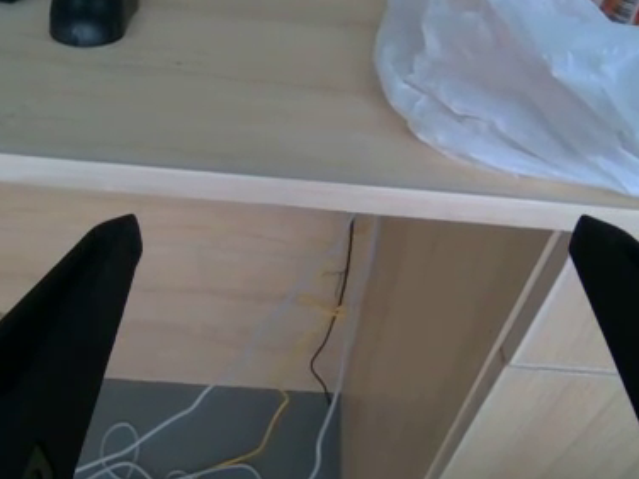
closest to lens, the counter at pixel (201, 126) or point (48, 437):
Point (48, 437)
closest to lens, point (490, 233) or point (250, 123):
Point (250, 123)
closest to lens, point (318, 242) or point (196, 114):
Point (196, 114)
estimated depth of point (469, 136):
0.320m
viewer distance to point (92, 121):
0.322m
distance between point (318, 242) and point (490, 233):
0.501m
